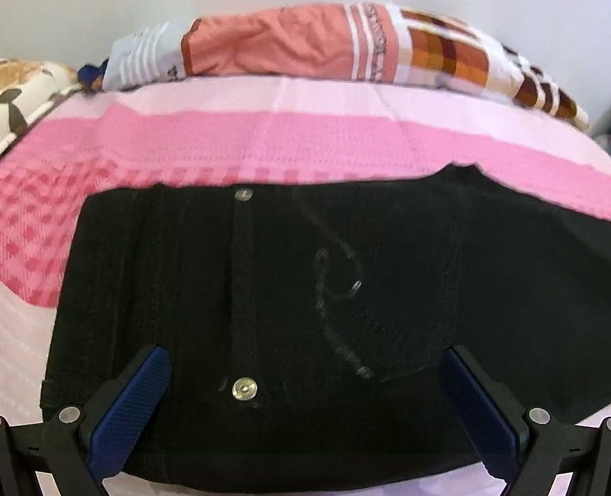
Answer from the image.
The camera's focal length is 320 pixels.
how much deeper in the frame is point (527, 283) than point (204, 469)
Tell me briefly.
Point (527, 283) is farther from the camera than point (204, 469) by 8.6 cm.
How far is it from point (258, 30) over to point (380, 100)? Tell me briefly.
Measured point to point, point (258, 30) and point (380, 100) are 23.0 cm apart.
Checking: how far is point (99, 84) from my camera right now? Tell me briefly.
The z-distance from the camera to point (99, 84) is 41.9 cm.
